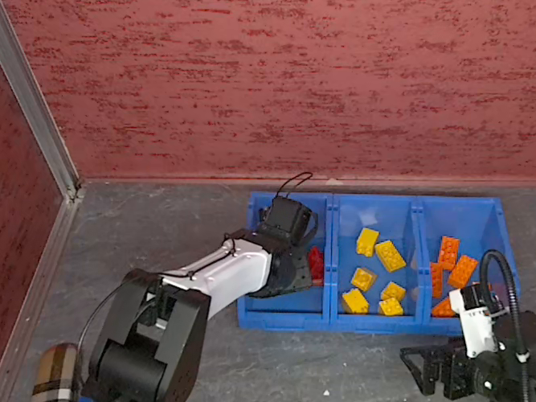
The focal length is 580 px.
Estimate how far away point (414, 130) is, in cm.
115.6
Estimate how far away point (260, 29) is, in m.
0.99
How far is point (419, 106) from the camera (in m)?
1.11
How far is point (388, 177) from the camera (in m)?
1.27
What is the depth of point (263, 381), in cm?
95.8
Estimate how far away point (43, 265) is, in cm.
117.0
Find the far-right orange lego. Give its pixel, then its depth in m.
(450, 245), 1.120 m
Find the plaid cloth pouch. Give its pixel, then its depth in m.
(57, 371), 0.930 m
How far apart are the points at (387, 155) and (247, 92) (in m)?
0.32
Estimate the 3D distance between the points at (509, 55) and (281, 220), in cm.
52.0
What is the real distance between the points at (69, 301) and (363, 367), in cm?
54.6
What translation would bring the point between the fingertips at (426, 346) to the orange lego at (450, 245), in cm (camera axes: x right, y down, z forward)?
9.4, -14.4, 26.7
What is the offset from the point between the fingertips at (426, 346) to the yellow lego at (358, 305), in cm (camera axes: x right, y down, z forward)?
-9.1, -4.3, 15.4
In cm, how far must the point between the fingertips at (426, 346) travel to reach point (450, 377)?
11.1
